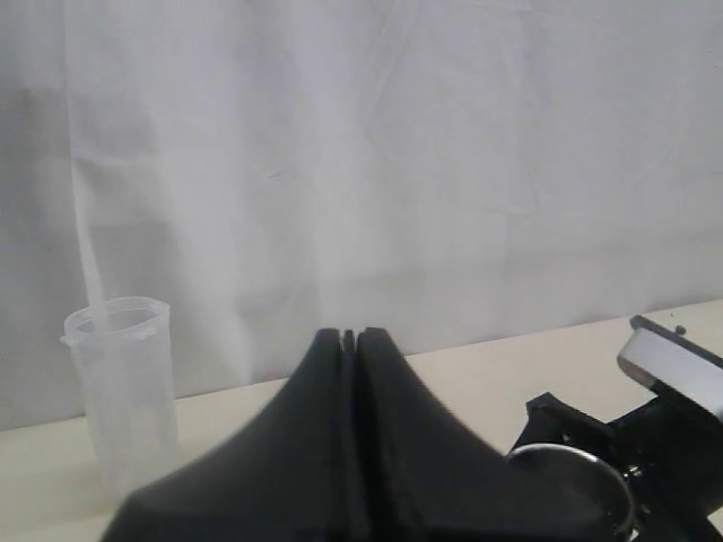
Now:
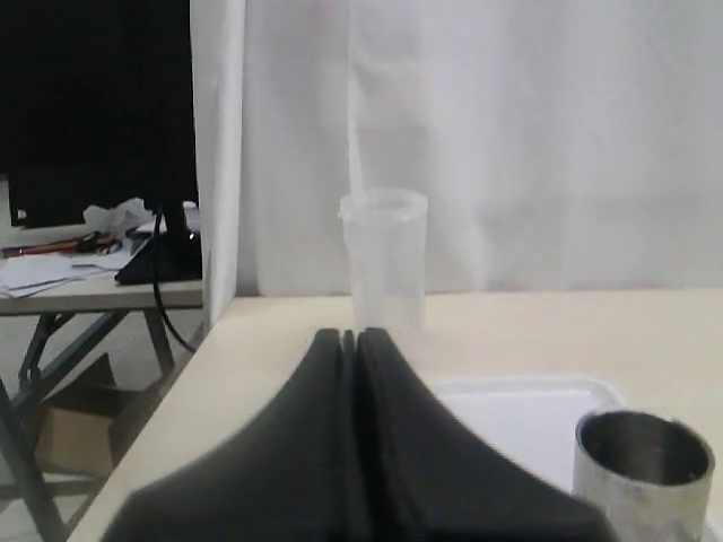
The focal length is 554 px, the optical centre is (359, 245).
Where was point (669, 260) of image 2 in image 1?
[409, 327]
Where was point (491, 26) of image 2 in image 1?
[226, 125]
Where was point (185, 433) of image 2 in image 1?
out of view
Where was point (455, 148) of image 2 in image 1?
[203, 242]
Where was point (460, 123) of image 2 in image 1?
[205, 218]
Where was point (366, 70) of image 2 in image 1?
[93, 167]
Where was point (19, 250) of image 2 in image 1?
out of view
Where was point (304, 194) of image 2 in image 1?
[26, 305]
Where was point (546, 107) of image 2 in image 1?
[287, 200]
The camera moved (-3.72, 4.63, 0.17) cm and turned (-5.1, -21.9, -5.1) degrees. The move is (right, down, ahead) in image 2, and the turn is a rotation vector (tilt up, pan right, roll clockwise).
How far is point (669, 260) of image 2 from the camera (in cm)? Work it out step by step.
In image 1: (409, 327)
Lens distortion: small
Without the rotation = (409, 327) rotated by (5.1, 21.9, 5.1) degrees = (633, 298)
Parallax in y = 298 - 260 = 38 px
Pixels from centre = 298 - 245 = 53 px
Depth = (focal length * move down - pixels from centre * move ahead) / parallax = (554 * 4.63 - 53 * 0.17) / 38 = (2565.02 - 9.01) / 38 = 2556.01 / 38 = 67.3 cm
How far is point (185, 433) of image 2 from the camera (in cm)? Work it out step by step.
In image 1: out of view, so can't triangulate
Depth ≈ 47.9 cm
